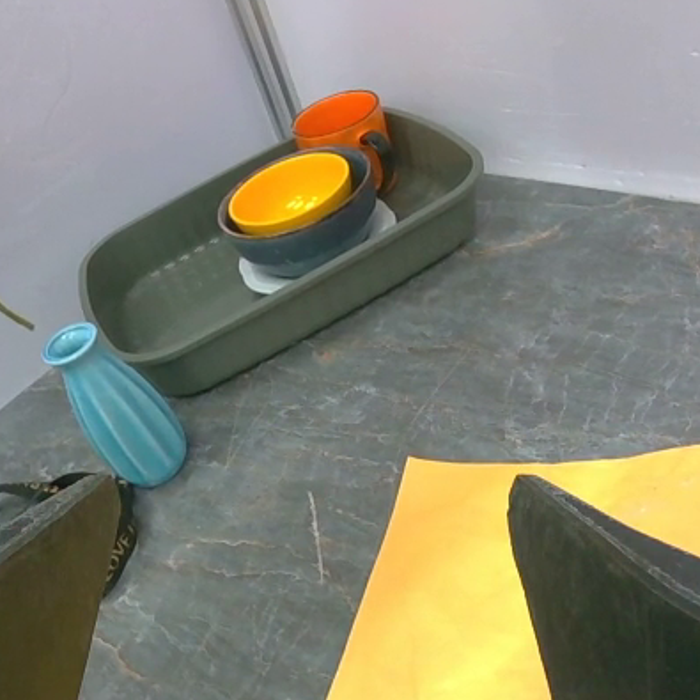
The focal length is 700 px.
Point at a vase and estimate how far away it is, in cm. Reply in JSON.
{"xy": [124, 417], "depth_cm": 45.4}
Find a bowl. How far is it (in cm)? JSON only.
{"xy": [282, 199], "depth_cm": 60.9}
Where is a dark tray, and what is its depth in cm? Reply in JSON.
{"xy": [165, 293], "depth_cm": 69.8}
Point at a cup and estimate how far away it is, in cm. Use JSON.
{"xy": [346, 119], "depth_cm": 66.0}
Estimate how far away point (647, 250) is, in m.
0.52
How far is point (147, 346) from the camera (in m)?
0.64
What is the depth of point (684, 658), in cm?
7.9
